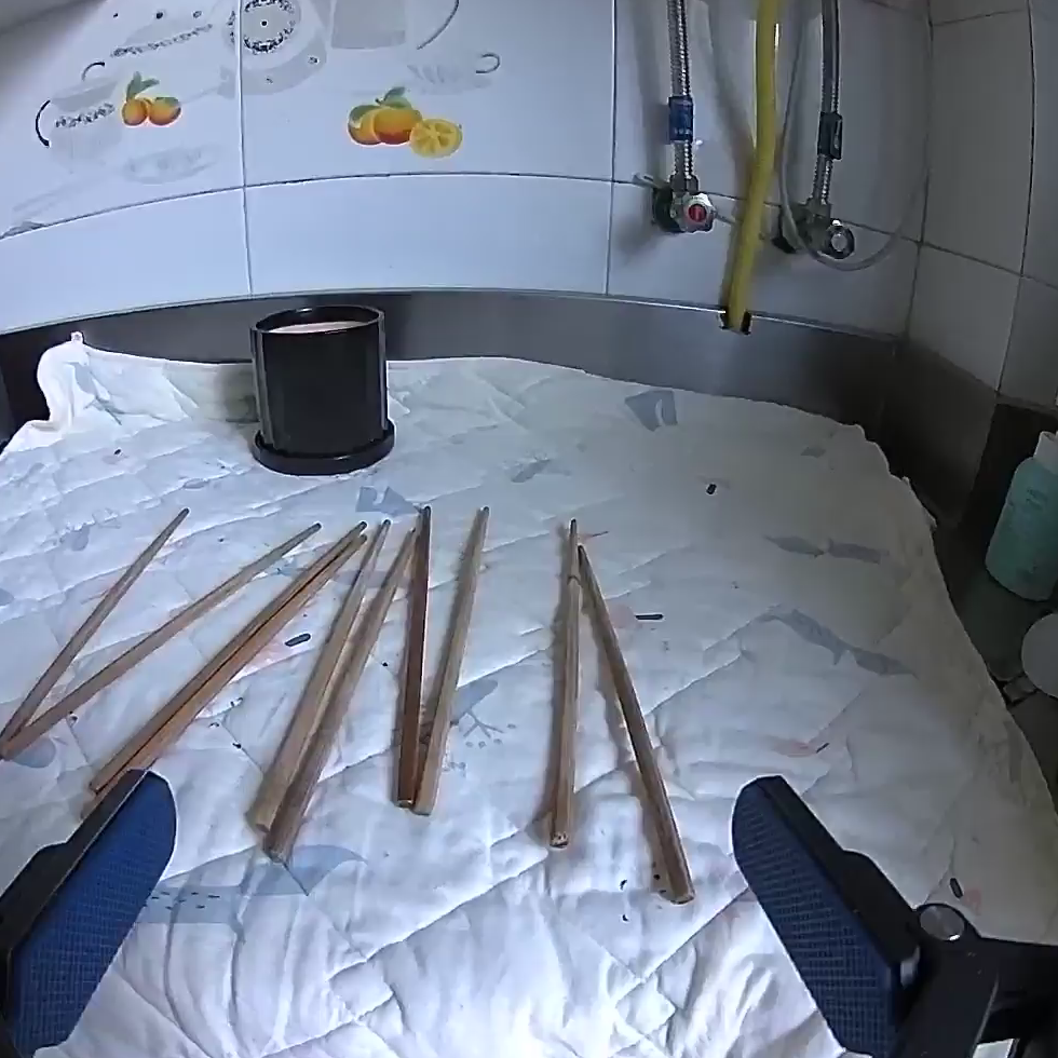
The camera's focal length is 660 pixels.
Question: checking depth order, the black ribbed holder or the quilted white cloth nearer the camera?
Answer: quilted white cloth

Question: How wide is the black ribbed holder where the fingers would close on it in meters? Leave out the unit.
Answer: 0.099

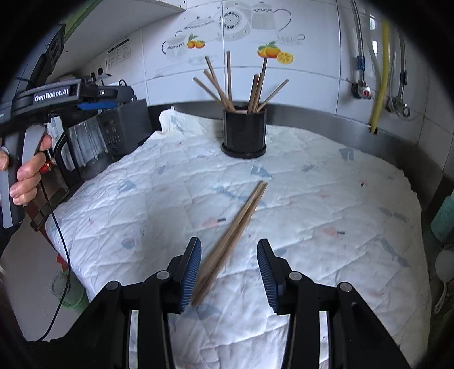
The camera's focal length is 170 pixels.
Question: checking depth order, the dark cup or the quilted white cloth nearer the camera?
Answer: quilted white cloth

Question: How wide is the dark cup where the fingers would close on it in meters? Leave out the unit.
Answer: 0.099

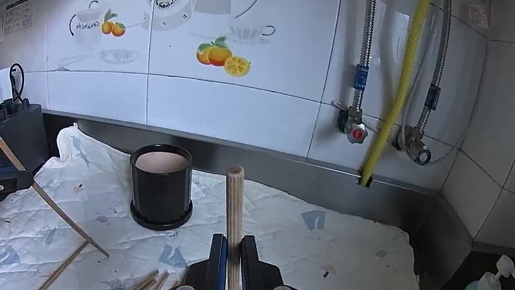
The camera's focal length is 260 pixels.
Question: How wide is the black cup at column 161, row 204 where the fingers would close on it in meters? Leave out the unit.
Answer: 0.096

